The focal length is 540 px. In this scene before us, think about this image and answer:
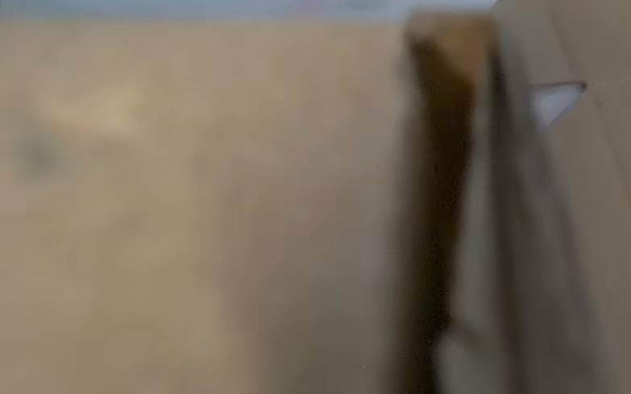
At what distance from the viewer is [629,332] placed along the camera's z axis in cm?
17.9

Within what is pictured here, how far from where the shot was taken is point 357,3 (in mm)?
225

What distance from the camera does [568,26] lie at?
0.677ft

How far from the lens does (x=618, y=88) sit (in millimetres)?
198
